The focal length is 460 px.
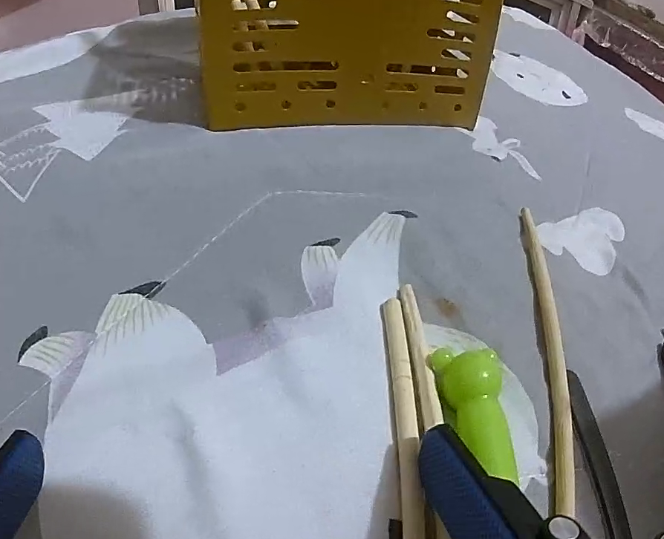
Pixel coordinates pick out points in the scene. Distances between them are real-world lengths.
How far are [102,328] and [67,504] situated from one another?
58mm

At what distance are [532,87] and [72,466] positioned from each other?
372mm

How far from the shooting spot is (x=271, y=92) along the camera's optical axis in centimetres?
20.9

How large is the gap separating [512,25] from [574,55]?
7.9 cm

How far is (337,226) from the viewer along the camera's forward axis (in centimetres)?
17.7

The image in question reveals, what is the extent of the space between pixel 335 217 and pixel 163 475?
0.114m

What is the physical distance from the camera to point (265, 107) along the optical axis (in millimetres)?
214

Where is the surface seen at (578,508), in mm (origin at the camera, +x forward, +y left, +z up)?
(114, -81, -69)

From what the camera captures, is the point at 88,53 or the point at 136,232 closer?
the point at 136,232

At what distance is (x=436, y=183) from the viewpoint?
0.675ft

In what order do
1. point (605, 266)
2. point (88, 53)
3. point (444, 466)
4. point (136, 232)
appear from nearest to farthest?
point (444, 466)
point (136, 232)
point (605, 266)
point (88, 53)

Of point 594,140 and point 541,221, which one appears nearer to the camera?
point 541,221

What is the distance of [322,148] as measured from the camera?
8.36 inches

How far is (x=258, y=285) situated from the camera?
15.2 cm

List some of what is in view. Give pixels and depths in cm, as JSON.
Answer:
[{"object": "chopsticks", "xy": [404, 428], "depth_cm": 12.4}]

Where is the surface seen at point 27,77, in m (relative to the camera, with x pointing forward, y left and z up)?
(0.238, 0.194, 0.136)

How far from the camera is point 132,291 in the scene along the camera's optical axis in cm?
14.3

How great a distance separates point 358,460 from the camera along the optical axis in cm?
11.7
